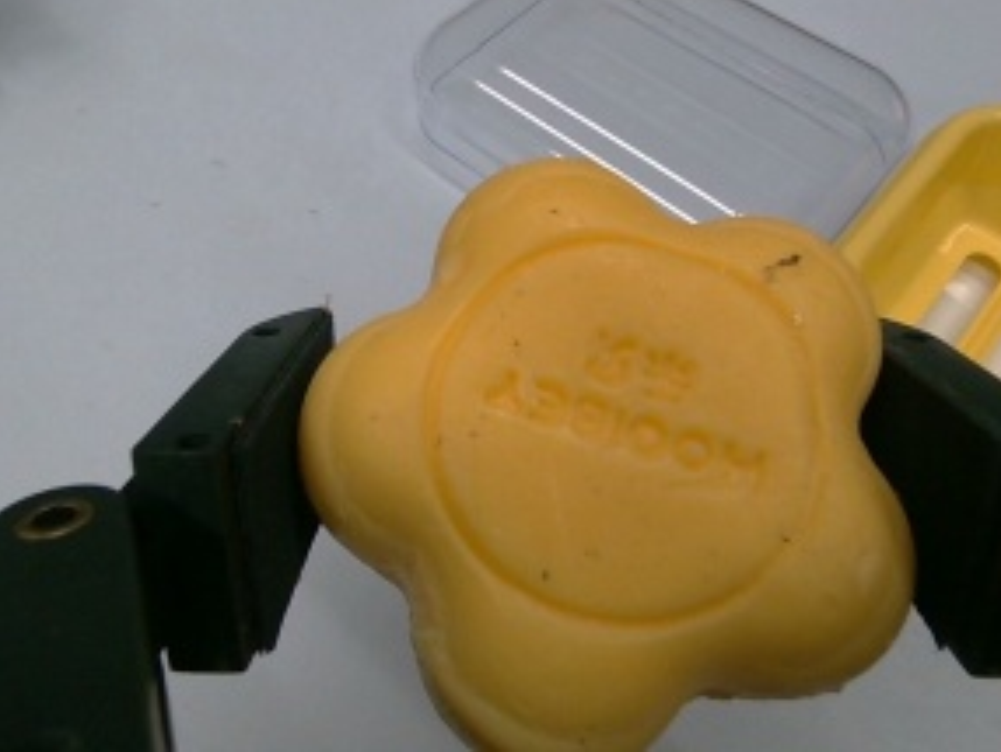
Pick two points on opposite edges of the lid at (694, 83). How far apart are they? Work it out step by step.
Actual span ≈ 15.5 cm
Opposite edges: (428, 43), (905, 116)
Span in the image = √((905 - 428)² + (116 - 43)²) = 483 px
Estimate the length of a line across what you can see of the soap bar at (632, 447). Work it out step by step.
Actual span ≈ 4.8 cm
Opposite edges: (314, 496), (857, 414)
Span in the image = √((857 - 314)² + (496 - 414)²) = 549 px
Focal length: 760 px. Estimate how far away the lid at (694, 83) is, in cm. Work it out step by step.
Distance = focal length × actual span / span in the image = 760 × 15.5 / 483 = 24.4 cm
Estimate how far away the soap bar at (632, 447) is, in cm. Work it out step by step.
Distance = focal length × actual span / span in the image = 760 × 4.8 / 549 = 6.6 cm
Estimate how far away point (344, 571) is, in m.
0.17
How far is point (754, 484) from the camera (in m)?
0.06
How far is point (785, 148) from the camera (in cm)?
23.1
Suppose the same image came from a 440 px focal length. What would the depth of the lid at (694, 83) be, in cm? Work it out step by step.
Distance = focal length × actual span / span in the image = 440 × 15.5 / 483 = 14.1 cm
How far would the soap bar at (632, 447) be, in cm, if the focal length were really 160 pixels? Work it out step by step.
Distance = focal length × actual span / span in the image = 160 × 4.8 / 549 = 1.4 cm
